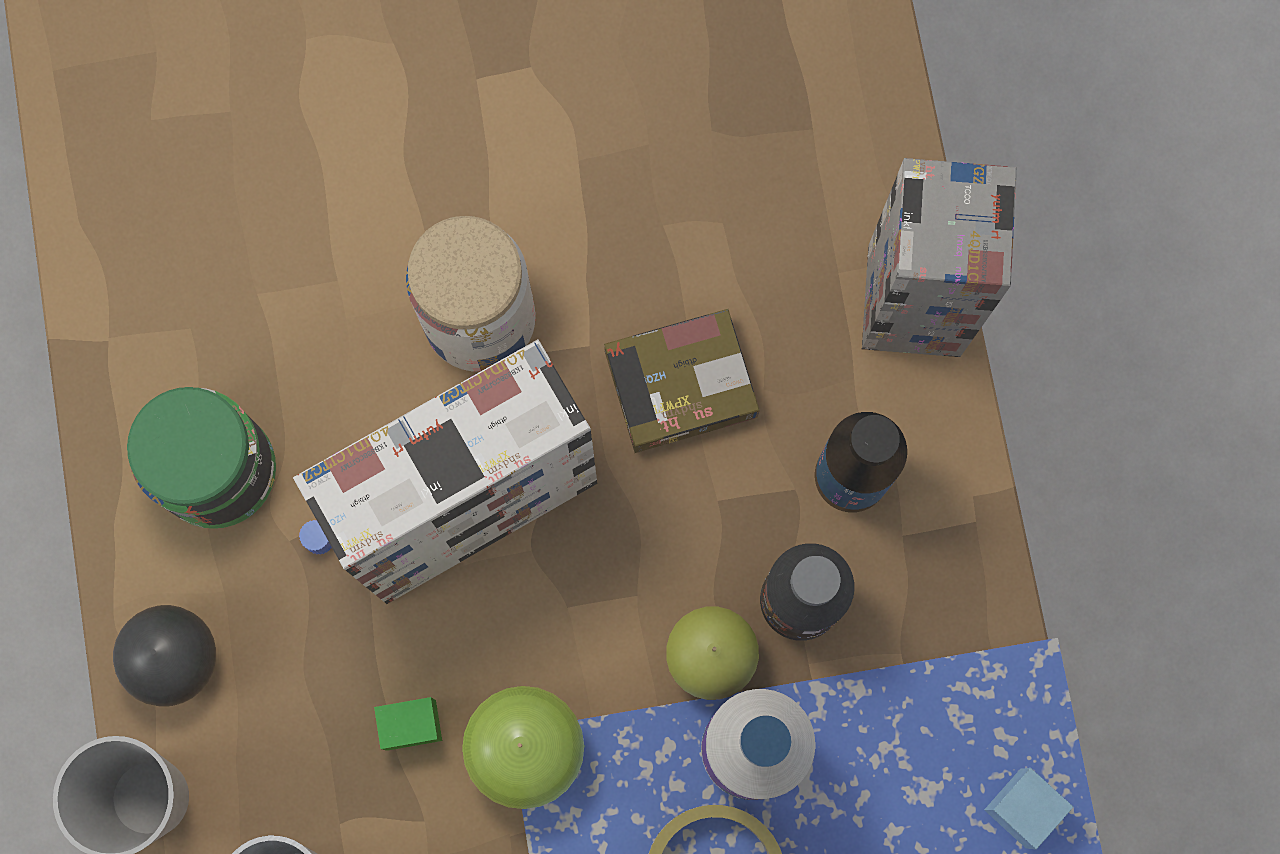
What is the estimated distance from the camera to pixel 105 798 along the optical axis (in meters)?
1.35

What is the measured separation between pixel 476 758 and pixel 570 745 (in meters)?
0.06

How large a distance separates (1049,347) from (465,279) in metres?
1.15

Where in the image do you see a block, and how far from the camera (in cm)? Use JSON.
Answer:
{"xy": [408, 724], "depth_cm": 134.2}

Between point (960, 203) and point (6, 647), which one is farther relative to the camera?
point (6, 647)

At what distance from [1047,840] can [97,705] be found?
0.64m

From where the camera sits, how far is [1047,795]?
1330 millimetres

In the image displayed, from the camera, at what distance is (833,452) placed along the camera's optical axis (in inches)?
51.33

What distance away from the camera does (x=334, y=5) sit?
4.829 ft

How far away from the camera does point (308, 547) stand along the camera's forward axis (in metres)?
1.38

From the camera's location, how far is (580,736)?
4.355ft

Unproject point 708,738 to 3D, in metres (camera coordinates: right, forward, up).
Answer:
(0.042, 1.259, -0.192)

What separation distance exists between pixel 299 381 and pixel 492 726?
11.33 inches

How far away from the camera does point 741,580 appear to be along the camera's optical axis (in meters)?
1.40

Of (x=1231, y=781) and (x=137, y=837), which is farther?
(x=1231, y=781)

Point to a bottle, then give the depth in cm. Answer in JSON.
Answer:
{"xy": [806, 591], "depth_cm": 127.0}

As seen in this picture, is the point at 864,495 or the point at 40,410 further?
the point at 40,410

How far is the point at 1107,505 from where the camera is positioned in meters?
2.26

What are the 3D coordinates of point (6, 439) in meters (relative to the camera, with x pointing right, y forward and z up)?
(-0.704, 2.273, -0.014)
